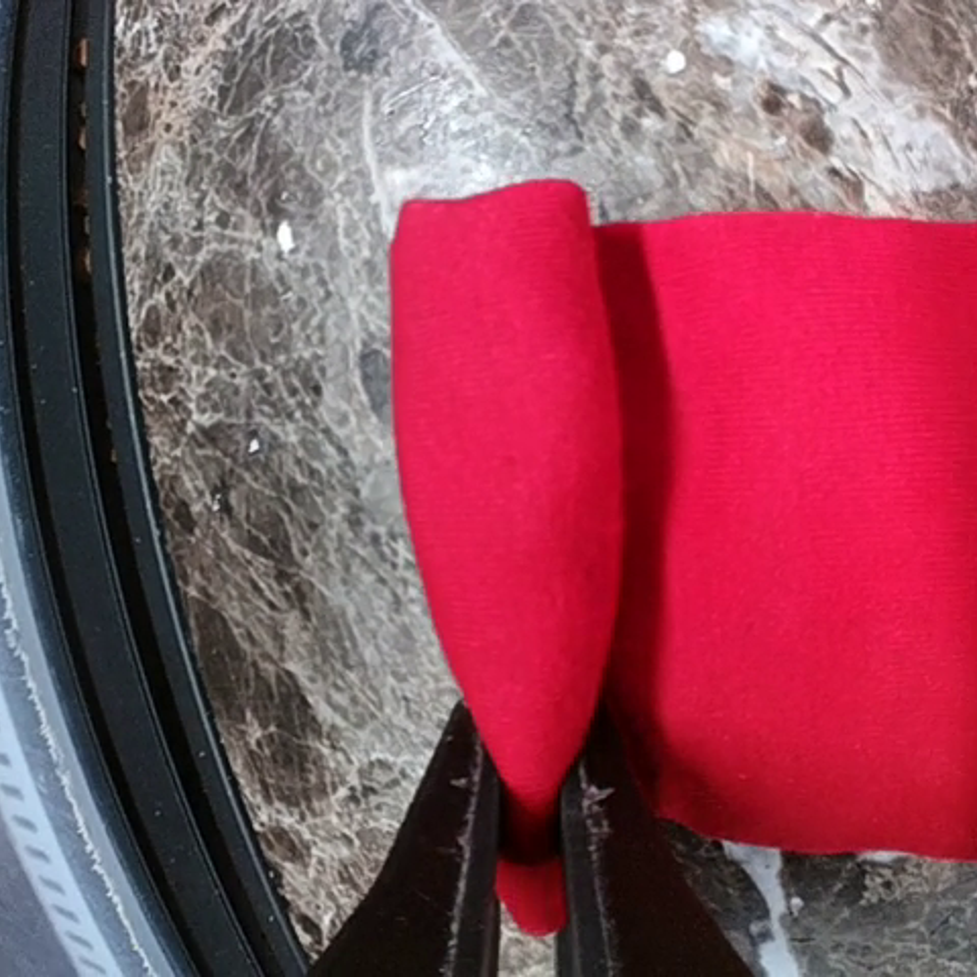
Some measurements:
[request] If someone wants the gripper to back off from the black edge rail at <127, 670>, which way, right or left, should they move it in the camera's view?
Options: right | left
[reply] right
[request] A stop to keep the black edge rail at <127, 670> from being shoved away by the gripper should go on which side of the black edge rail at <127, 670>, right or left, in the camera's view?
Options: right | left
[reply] left
